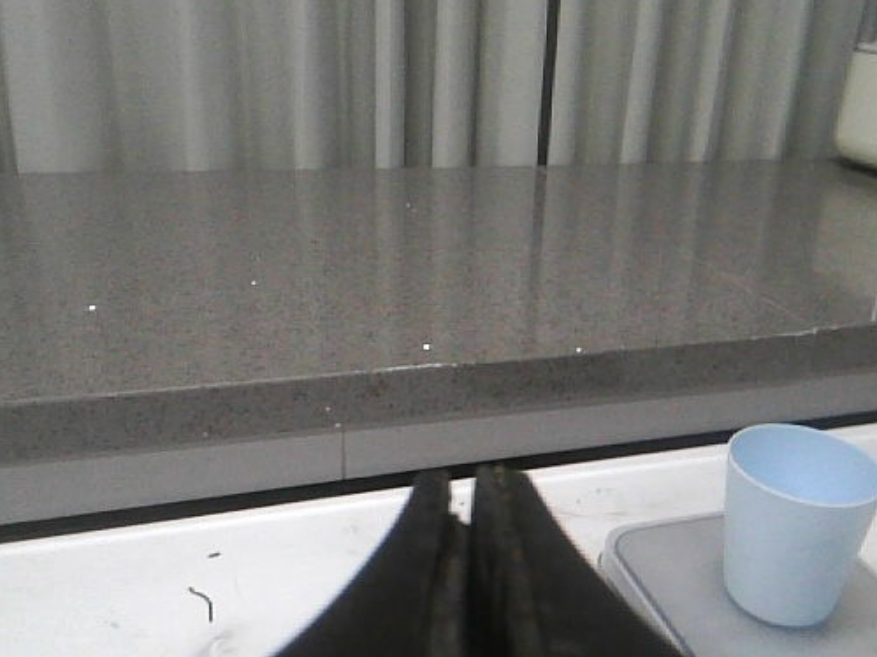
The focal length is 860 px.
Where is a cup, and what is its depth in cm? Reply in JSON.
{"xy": [798, 520], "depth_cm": 41.1}
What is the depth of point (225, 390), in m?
0.552
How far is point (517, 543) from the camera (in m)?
0.098
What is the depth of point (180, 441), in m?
0.558
